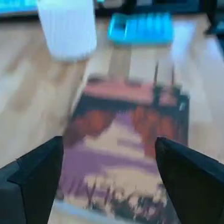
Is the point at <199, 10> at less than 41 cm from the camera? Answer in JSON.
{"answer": false}
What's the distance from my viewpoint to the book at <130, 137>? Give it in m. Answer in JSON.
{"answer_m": 0.304}
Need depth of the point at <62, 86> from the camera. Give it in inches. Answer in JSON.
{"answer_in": 15.8}
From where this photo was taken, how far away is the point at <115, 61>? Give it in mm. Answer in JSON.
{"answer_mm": 455}
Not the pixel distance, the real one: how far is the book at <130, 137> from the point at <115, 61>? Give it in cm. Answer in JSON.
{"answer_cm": 21.4}
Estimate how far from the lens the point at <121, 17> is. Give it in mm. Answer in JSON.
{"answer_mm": 573}
